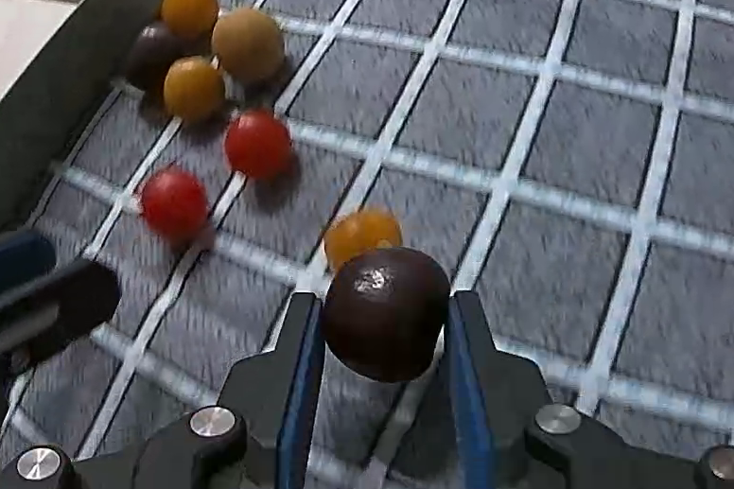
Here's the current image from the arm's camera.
grip width for the red cherry tomato at (255, 145)	2.0 centimeters
